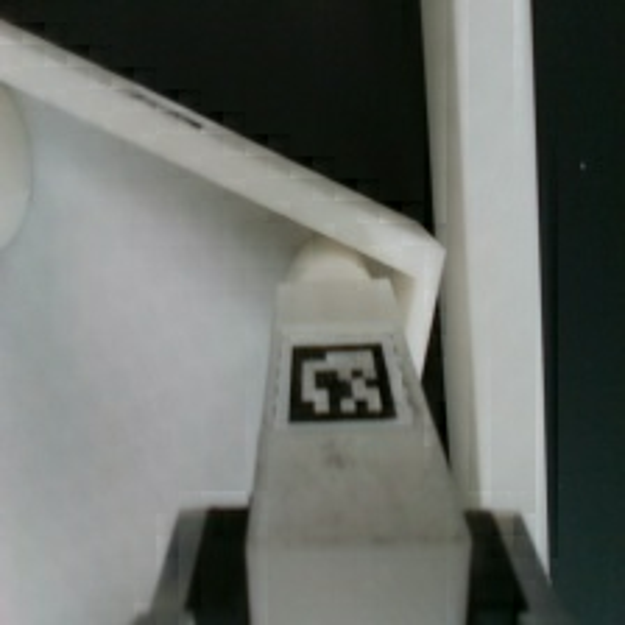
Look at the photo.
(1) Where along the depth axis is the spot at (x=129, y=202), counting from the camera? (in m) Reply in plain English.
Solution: Its depth is about 0.145m.
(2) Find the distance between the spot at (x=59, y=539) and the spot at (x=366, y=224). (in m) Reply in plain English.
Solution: Around 0.128m.
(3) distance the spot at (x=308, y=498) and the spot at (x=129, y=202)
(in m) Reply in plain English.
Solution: Straight line: 0.105m.
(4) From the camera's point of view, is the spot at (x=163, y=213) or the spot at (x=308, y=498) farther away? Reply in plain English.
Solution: The spot at (x=163, y=213), I'd say.
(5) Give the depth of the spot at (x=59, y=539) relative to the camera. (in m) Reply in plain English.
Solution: Roughly 0.160m.
